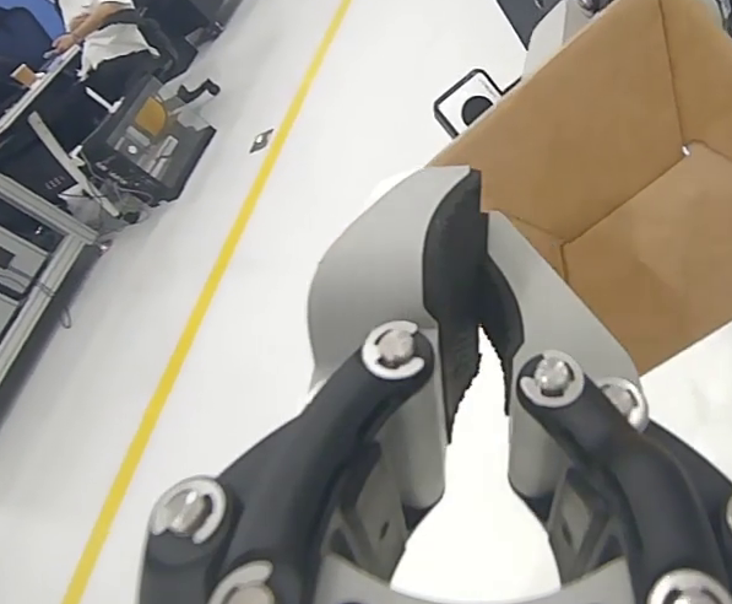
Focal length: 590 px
### What distance separates the point at [63, 203] from the camera in m?
3.56 m

### What distance separates the point at [91, 317] from the camera in m?
2.89 m

### What distance separates the point at [63, 350] from the camera in m?
2.90 m

### What distance separates the point at [243, 549] from the camera in m?
0.07 m

### What distance separates the point at [303, 60] from the camera in m?
2.99 m

### What distance separates the point at [124, 26] from the camera in m?
3.22 m

### From the camera, how far is the point at [211, 210] in m?
2.69 m

